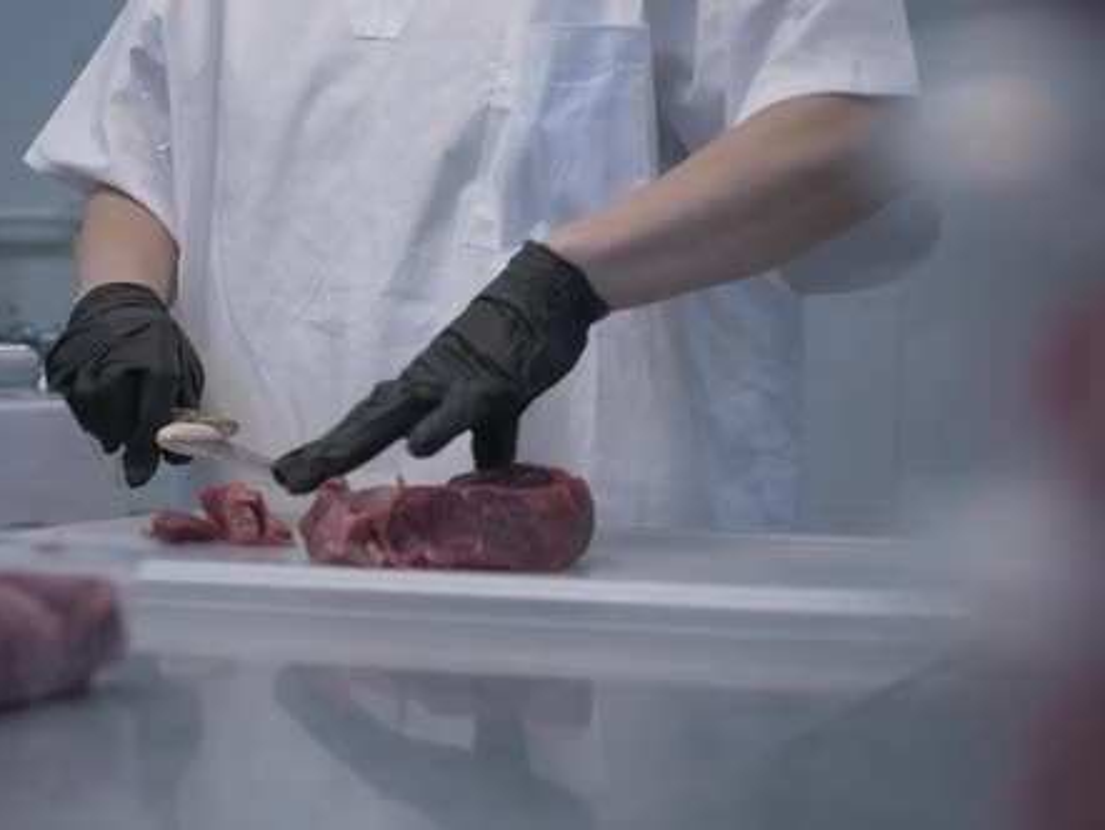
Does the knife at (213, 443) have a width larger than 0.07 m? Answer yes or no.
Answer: no
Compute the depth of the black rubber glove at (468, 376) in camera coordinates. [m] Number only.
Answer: 1.51
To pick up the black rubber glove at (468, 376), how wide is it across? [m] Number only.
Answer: 0.10
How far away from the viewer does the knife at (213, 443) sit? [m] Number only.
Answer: 1.56
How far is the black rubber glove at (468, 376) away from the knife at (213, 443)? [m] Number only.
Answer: 0.18
